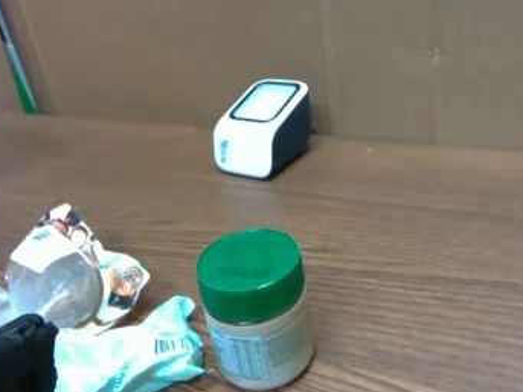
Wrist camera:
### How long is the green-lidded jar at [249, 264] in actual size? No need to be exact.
101 mm

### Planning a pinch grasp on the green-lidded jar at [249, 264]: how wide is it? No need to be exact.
61 mm

